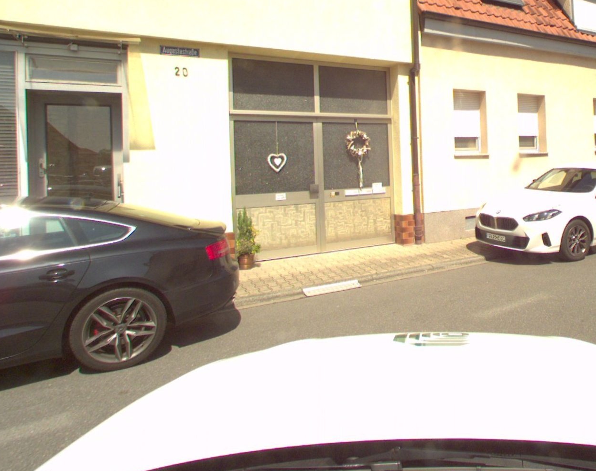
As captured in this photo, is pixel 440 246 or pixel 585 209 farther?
pixel 440 246

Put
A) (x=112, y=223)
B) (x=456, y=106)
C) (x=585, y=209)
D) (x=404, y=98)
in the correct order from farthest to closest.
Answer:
(x=456, y=106) > (x=404, y=98) > (x=585, y=209) > (x=112, y=223)

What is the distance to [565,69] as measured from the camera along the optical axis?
9133 millimetres

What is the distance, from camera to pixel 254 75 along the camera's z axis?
25.0 ft

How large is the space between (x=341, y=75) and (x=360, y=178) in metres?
1.84

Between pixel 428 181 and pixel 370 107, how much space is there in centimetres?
195

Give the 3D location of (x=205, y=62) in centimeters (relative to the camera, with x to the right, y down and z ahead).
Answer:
(-133, -250, 708)

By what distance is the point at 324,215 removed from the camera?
8239mm

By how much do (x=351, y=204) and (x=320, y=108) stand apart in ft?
5.77

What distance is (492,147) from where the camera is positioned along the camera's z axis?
28.7 feet

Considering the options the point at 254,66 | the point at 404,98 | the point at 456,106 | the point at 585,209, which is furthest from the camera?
the point at 456,106

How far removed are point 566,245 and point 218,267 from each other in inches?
194

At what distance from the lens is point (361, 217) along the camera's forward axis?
8449 millimetres

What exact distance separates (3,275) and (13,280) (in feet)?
0.27

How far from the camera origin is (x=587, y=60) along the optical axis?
9318 millimetres

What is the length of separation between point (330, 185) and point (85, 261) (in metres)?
4.61

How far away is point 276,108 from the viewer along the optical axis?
779 centimetres

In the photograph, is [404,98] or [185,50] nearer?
[185,50]

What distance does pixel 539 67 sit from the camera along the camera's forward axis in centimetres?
893

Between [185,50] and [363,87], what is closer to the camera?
[185,50]

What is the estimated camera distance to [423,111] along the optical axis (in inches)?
321

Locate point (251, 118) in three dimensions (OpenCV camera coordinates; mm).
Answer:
(-721, -1855, 7717)

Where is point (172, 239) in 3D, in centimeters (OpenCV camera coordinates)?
(-106, 1, 464)
